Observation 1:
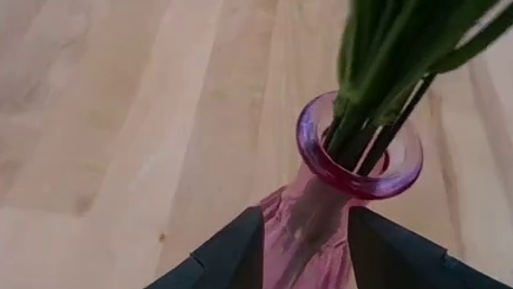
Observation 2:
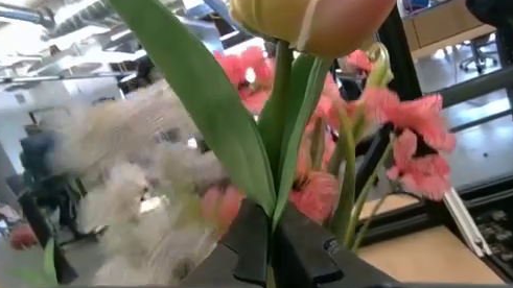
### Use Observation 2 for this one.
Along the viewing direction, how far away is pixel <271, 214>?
~9.2 centimeters

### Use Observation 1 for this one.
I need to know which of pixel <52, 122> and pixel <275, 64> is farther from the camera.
pixel <275, 64>

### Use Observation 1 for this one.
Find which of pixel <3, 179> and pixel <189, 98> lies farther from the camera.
pixel <189, 98>

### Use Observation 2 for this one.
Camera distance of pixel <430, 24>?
~206.8 centimeters

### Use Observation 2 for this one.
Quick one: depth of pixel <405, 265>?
~56.3 centimeters

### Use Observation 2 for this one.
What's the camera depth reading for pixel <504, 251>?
~51.6 centimeters

